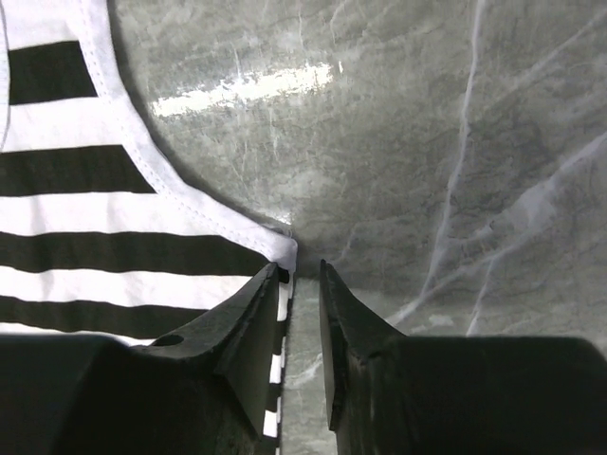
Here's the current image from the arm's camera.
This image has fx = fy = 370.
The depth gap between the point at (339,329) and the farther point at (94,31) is 5 cm.
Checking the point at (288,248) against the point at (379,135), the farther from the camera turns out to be the point at (288,248).
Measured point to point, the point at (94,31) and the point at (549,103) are 15 cm apart.
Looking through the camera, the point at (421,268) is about 14 cm away.
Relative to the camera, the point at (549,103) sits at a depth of 11 cm.
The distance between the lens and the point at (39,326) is 20 cm.
